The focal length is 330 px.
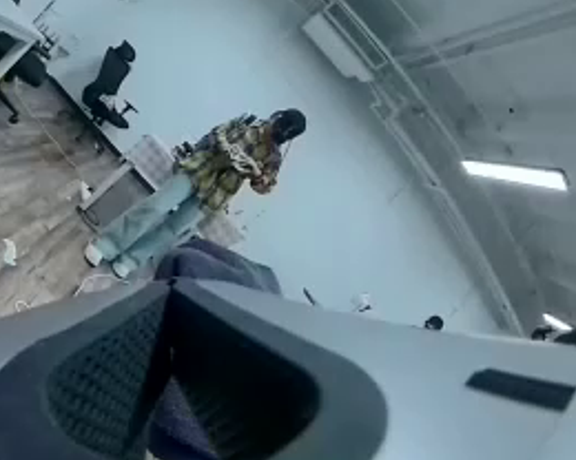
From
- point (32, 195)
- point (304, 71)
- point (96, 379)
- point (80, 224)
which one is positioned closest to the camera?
point (96, 379)

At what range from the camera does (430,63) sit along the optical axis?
3.467 m

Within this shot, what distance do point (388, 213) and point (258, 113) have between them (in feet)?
7.171

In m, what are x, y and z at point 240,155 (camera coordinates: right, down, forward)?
(-0.277, -0.443, 2.011)

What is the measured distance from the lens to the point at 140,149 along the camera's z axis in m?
2.037

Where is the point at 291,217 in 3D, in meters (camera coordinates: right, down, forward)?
(0.044, -0.147, 4.321)

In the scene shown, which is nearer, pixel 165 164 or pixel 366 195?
pixel 165 164

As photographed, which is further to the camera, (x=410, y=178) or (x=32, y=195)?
(x=410, y=178)

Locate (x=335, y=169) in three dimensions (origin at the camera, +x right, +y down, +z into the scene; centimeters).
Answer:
(61.2, -74.2, 434.2)

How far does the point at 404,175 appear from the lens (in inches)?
183.23

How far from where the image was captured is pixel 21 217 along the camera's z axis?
4.547 ft

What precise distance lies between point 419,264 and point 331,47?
10.409 ft

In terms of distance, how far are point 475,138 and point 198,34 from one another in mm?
3708

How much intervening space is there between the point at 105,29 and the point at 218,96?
1.667m

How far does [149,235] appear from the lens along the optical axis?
80.48 inches

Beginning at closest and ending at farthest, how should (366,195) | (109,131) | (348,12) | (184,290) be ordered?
(184,290)
(348,12)
(109,131)
(366,195)

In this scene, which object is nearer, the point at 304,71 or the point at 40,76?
the point at 40,76

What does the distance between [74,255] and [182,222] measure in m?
0.708

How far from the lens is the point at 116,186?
2.326m

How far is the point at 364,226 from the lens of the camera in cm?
463.5

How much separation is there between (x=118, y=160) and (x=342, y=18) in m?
3.107

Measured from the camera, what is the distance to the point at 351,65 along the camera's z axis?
377.0 centimetres

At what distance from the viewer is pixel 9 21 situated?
855 mm
